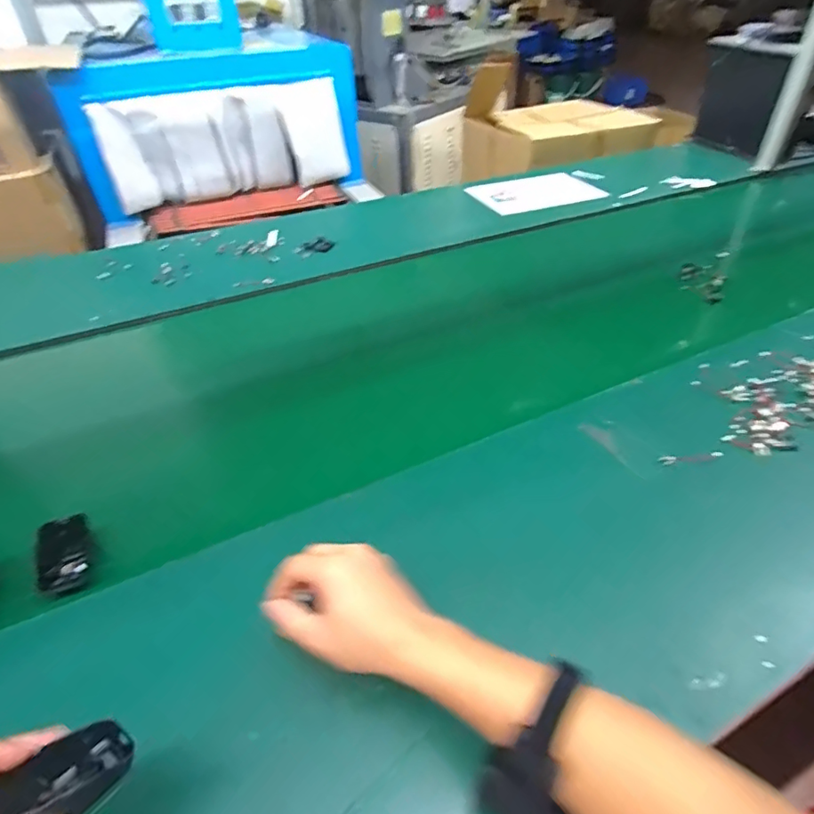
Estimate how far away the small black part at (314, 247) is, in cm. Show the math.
Edge pixels: (298, 248), (336, 244)
Actual span ≈ 8.4 cm
Span in the image = √((336 − 298)² + (248 − 244)²) = 38 px
Focal length ≈ 510 px
Depth = focal length × actual span / span in the image = 510 × 8.4 / 38 = 112.7 cm
